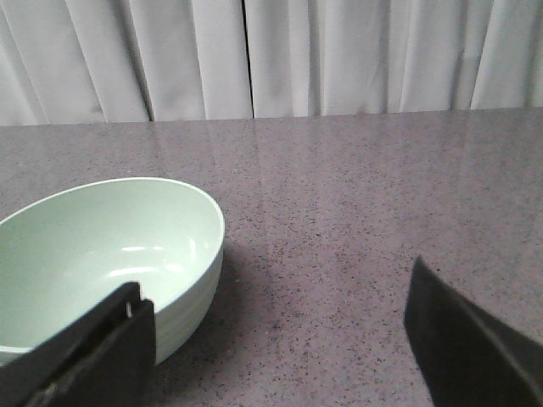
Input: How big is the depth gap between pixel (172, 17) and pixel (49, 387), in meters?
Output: 0.64
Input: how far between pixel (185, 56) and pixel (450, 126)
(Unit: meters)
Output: 0.47
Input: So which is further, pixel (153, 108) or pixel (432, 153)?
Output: pixel (153, 108)
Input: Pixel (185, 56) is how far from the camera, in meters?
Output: 0.74
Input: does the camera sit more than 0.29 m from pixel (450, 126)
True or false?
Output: True
